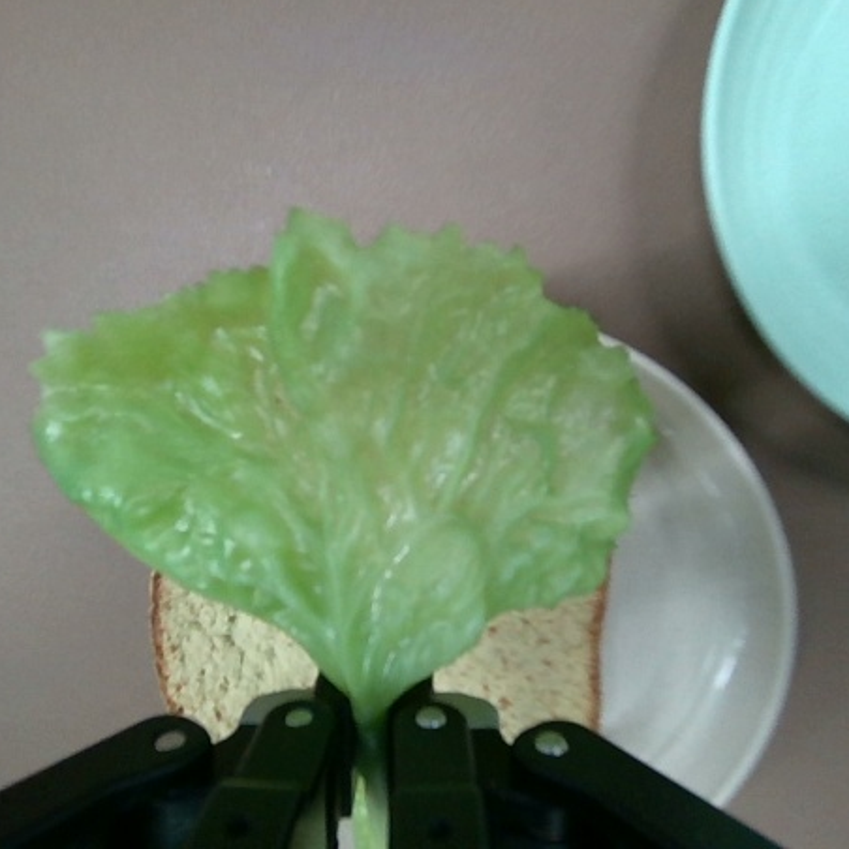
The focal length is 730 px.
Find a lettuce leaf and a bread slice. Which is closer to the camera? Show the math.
Lettuce leaf: at (346, 464), depth ≈ 12.1 cm
Bread slice: at (534, 669), depth ≈ 23.1 cm
Compare the depths: 12.1 < 23.1
Answer: lettuce leaf
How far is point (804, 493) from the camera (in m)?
0.23
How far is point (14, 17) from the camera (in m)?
0.24
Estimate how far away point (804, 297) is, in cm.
21.1
